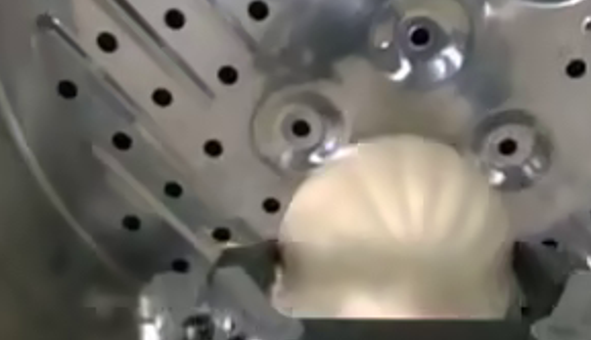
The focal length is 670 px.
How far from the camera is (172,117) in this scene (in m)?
0.24

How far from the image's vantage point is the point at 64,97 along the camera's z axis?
0.23 meters

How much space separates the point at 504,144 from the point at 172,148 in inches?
4.58

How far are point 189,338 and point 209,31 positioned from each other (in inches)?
4.20

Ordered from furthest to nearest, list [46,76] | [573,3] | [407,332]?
1. [46,76]
2. [573,3]
3. [407,332]

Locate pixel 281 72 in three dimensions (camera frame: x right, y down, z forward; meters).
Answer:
(-0.004, -0.033, 0.224)

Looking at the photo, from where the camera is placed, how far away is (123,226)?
25.4cm

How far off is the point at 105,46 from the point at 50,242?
0.07 meters

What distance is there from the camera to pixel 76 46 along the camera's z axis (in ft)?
0.74

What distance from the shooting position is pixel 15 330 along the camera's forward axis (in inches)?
8.24

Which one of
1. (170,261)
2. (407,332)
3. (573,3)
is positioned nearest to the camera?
(407,332)

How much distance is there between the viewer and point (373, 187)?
22.1 cm

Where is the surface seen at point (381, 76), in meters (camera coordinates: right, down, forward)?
(0.029, -0.031, 0.221)

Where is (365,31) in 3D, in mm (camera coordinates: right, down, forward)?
(23, -45, 214)

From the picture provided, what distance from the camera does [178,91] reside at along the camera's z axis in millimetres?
231

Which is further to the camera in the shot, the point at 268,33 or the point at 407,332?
the point at 268,33

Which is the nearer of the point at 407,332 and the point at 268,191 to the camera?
the point at 407,332

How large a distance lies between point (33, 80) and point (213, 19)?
0.06m

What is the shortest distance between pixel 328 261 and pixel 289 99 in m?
0.06

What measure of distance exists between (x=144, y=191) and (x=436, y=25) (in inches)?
4.73

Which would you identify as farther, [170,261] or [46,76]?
[170,261]

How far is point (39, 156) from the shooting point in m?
0.23

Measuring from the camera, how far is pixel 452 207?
8.61 inches
